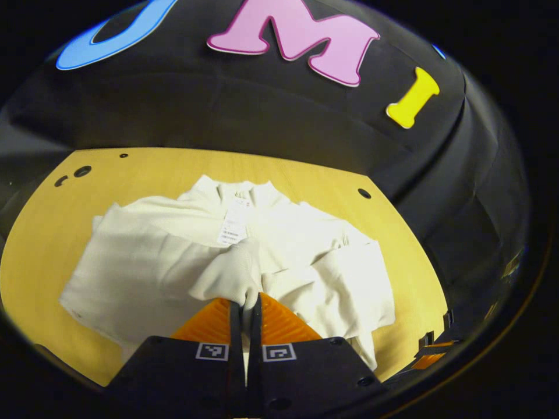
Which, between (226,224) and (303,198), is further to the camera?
(303,198)

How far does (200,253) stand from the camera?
230 mm

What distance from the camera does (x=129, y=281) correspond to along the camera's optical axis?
0.153 m

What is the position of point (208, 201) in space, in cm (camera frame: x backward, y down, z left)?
(-32.7, -1.7, 13.0)

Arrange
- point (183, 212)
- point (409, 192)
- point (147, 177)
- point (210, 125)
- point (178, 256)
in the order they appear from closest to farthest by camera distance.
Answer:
point (178, 256) < point (183, 212) < point (147, 177) < point (210, 125) < point (409, 192)

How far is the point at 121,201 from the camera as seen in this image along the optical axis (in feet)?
0.886

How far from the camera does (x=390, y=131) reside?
18.78 inches

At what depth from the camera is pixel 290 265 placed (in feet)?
0.945

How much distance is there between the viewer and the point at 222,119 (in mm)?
398

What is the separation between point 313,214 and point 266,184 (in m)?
0.128

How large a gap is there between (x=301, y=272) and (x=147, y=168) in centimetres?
42.8

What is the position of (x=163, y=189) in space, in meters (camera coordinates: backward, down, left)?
(-0.330, -0.049, 0.237)

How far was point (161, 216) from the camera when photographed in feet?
0.862

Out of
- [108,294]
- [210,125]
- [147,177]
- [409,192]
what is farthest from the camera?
[409,192]

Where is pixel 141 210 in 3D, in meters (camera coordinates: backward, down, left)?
(-0.256, 0.000, 0.235)

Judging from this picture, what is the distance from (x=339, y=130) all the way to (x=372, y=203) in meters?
0.274

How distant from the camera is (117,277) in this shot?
0.146 meters

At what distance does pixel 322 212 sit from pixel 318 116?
0.287 m

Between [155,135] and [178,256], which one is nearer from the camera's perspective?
[178,256]

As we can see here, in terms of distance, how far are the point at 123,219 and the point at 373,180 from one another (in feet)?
2.671

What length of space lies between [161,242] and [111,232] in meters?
0.081

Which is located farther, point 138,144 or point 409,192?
point 409,192

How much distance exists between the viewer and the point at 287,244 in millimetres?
315
